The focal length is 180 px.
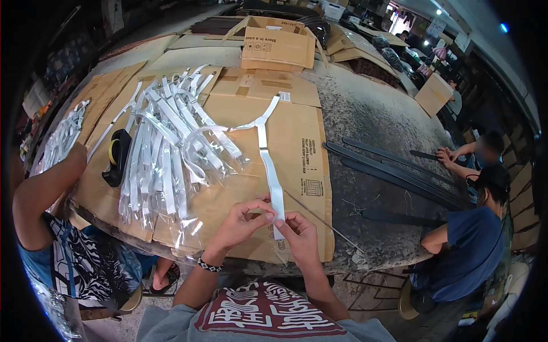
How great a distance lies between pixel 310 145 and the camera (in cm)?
62.2

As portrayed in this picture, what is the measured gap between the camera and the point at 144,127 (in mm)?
468

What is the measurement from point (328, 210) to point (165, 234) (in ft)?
1.577

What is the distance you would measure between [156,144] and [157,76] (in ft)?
1.892

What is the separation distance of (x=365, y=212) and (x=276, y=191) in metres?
0.340

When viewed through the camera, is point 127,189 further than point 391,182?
No

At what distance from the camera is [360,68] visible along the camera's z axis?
1002mm

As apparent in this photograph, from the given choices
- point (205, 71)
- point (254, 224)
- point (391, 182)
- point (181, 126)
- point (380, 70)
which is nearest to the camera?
point (254, 224)

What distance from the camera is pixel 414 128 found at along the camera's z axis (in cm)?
89.3

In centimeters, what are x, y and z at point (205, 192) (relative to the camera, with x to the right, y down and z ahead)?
(-20.9, 4.8, 47.0)

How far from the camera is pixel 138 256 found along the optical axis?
0.412m

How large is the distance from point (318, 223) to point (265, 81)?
681 millimetres

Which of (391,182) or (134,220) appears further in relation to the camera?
(391,182)

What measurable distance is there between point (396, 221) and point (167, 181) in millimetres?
796

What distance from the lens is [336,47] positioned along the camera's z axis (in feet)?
3.562

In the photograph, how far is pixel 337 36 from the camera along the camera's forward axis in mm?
1122

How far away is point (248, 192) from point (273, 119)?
0.305 meters

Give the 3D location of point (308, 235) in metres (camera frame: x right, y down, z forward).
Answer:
(0.061, 0.124, 0.343)

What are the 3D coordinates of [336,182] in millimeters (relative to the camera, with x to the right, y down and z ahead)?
(197, 23, 576)

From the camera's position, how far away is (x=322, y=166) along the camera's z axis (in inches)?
23.04

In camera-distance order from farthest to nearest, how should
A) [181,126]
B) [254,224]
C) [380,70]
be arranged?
[380,70], [181,126], [254,224]

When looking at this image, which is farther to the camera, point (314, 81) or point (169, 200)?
point (314, 81)

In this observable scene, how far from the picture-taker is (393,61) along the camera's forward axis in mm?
1330
